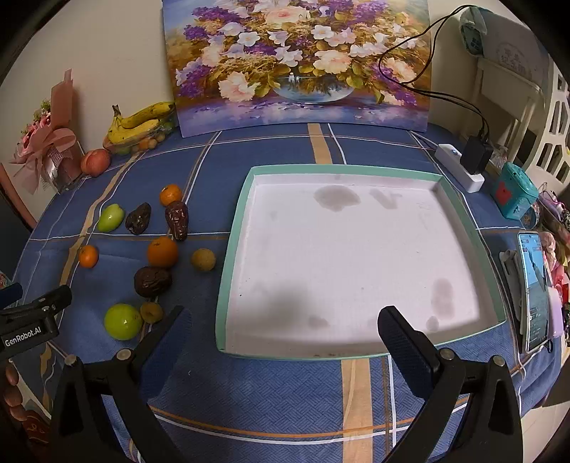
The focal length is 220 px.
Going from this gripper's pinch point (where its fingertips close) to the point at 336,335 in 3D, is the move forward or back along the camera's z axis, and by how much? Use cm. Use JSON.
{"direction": "forward", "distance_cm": 4.9}

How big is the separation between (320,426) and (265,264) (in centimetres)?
16.7

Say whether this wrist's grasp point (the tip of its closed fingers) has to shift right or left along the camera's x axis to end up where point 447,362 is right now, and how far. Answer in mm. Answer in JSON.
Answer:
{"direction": "right", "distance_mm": 58}

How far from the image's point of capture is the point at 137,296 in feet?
0.688

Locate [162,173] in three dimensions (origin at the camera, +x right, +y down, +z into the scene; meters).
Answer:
(-0.224, -0.130, 0.345)

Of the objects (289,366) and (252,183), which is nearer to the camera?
(289,366)

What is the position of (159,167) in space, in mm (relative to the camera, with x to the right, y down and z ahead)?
(-249, -153, 364)

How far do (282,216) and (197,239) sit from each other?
0.108 m

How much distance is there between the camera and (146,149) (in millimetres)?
431

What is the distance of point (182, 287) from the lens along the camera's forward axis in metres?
0.216

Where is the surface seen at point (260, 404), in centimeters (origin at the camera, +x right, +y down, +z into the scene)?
(-1.9, 13.3, 14.6)

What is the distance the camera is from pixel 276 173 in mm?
284

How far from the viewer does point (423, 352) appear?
2.44 inches

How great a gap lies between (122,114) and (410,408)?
2.692 ft

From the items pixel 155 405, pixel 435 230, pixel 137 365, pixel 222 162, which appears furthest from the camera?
pixel 222 162

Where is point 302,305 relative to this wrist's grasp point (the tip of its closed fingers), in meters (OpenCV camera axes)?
(0.016, 0.020, 0.068)

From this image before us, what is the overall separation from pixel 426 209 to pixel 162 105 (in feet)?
1.861

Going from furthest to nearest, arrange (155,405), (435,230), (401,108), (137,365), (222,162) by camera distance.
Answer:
(401,108)
(222,162)
(435,230)
(155,405)
(137,365)

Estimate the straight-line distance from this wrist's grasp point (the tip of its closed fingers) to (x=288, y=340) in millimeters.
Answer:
69

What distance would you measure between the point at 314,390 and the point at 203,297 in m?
0.139

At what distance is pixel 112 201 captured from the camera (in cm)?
32.0

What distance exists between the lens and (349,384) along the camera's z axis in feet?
0.499

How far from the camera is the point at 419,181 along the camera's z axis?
27.2 centimetres

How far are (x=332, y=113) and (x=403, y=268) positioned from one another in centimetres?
36.1

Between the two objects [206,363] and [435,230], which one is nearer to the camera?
[206,363]

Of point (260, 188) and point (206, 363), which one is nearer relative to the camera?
point (206, 363)

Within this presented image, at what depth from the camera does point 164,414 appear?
0.134 metres
